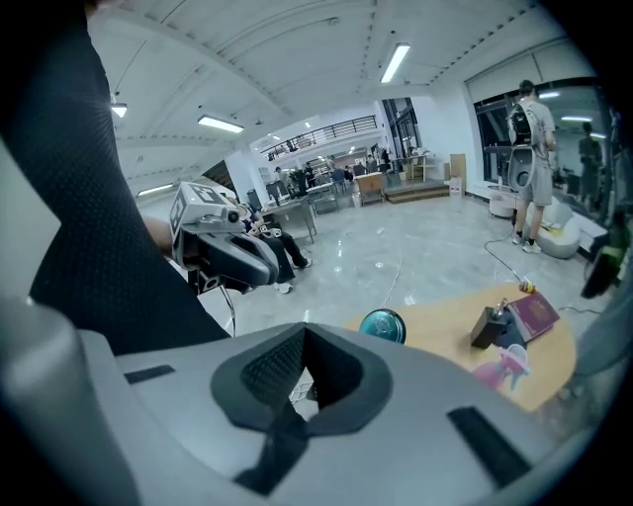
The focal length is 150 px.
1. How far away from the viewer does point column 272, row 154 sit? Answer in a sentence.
It's roughly 4.08 m from the lens.
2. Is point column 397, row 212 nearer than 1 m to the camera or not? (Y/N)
N
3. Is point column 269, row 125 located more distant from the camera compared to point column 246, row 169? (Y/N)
N
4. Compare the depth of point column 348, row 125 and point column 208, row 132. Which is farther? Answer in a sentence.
Point column 348, row 125 is the farther one.
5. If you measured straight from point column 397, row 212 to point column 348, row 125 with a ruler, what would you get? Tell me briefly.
Straight line: 3.15 m.
